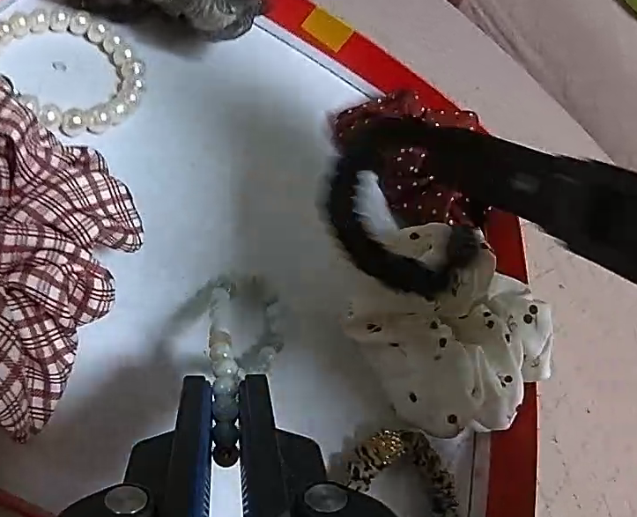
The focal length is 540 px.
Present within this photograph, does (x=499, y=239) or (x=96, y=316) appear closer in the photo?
(x=96, y=316)

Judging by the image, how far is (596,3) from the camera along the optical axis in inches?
21.59

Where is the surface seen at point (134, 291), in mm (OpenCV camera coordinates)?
(-54, 10, 153)

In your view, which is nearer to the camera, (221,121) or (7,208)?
(7,208)

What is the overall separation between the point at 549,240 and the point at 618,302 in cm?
10.9

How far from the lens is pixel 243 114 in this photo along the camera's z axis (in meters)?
0.224

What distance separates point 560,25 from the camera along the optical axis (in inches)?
22.42

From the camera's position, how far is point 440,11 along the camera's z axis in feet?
1.650

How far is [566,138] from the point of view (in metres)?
0.519

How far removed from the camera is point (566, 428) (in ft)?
0.899

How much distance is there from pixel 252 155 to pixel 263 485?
6.03 inches

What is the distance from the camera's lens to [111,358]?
0.139 meters

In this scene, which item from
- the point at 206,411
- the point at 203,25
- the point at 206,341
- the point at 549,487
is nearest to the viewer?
the point at 206,411

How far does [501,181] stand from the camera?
0.435 ft

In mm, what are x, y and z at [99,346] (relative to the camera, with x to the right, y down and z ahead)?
(-60, 25, 138)

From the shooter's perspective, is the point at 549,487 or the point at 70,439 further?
the point at 549,487

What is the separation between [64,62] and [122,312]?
0.343 feet

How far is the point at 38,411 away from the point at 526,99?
1.690ft

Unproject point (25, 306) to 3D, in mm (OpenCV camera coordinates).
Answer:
(-64, 11, 107)

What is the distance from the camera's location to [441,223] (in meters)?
0.232

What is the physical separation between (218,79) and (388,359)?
139 millimetres

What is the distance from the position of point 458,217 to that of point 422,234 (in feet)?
0.107

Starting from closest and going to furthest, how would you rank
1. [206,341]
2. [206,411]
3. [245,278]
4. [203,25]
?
[206,411]
[206,341]
[245,278]
[203,25]
